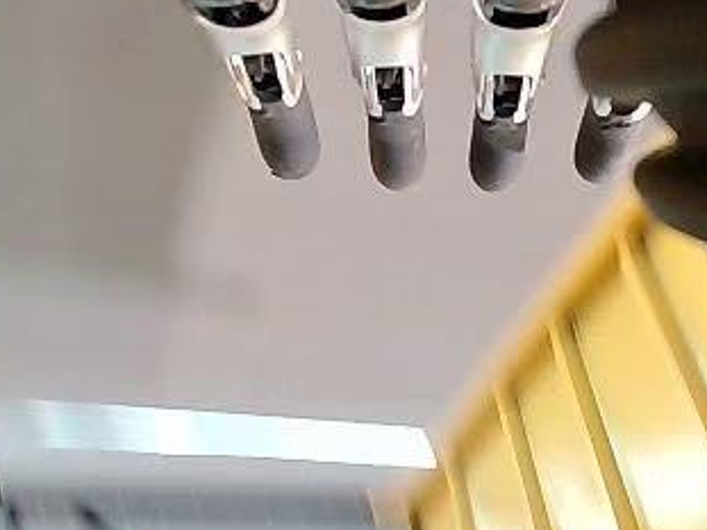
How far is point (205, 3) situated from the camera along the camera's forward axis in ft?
0.449

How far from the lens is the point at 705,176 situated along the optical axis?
6.5cm

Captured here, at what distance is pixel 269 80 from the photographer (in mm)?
170

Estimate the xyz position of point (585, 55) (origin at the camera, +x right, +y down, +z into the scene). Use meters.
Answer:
(0.028, -0.026, 0.082)

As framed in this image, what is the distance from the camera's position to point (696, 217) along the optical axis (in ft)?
0.219

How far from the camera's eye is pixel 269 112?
17.9 cm

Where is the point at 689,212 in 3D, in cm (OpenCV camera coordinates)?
(3.5, -0.6, 6.8)

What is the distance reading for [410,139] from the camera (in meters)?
0.194

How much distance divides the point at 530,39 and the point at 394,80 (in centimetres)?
3.8

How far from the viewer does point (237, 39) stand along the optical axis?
15.5 cm

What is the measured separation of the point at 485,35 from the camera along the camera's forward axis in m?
0.150

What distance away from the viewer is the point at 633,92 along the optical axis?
0.074m

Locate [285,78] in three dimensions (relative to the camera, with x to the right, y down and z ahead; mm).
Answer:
(-15, -44, 170)
